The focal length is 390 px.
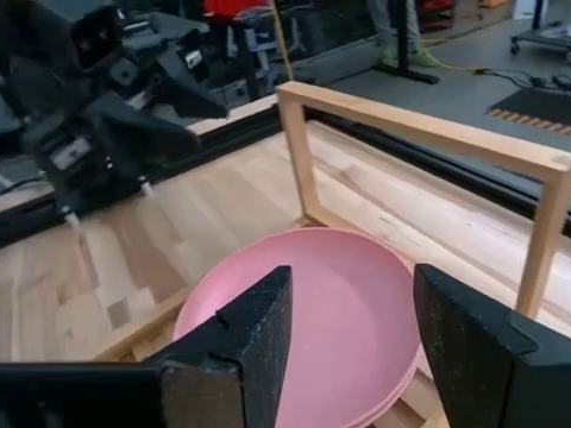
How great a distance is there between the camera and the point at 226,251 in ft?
1.480

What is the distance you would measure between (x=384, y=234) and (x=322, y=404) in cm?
20.5

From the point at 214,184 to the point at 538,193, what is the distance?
41.9 centimetres

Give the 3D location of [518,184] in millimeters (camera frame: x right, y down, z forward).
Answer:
(259, -33, 410)

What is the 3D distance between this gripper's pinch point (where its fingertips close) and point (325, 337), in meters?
0.213

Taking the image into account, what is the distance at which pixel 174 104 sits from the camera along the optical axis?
0.355 m

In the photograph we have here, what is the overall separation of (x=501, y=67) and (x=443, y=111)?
100.3 cm

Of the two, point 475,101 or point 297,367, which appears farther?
point 475,101

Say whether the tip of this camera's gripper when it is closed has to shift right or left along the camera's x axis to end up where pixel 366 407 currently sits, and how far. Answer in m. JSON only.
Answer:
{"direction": "right", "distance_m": 0.032}

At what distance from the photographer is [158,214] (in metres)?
0.547

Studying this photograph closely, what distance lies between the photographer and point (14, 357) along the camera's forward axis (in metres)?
0.384

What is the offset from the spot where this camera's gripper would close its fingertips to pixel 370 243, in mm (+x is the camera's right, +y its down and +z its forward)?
(59, 8, 247)

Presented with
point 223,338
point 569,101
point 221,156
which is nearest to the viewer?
point 223,338

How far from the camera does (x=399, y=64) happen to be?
332.4 cm

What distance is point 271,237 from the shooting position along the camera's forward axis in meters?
0.377

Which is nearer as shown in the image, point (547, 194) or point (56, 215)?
point (547, 194)

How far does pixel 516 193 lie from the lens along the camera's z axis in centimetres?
40.3

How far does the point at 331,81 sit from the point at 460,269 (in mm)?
3443

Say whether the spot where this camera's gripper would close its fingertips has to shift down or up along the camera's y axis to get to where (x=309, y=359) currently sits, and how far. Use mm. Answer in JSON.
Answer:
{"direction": "down", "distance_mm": 92}

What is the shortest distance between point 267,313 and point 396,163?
0.492 meters

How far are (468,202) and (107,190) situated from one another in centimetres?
48.9

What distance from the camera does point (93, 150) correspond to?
0.321 metres

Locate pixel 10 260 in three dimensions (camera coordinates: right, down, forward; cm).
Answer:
(-34.7, 5.9, 52.2)

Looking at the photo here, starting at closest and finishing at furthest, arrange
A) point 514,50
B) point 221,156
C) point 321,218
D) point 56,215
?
point 321,218 < point 56,215 < point 221,156 < point 514,50

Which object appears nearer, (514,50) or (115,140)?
(115,140)

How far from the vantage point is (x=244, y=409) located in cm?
6.3

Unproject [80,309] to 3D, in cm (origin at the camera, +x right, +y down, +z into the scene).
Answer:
(-21.1, 9.9, 42.0)
